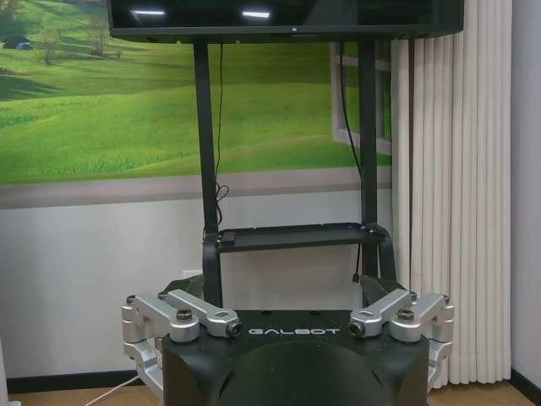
nearest pick (the point at 209,260, the point at 62,381): The point at 209,260.
farther of the point at 437,35 and the point at 485,293: The point at 485,293.
dist the point at 529,141 to the point at 209,260: 1026 mm.
line length the point at 468,28 to the point at 275,90: 607 mm.
the point at 62,381 to the point at 437,35 dist: 1687 mm.
the point at 275,90 camera range: 1121 mm.
sensor-to-point at 468,28 distance: 980 mm.
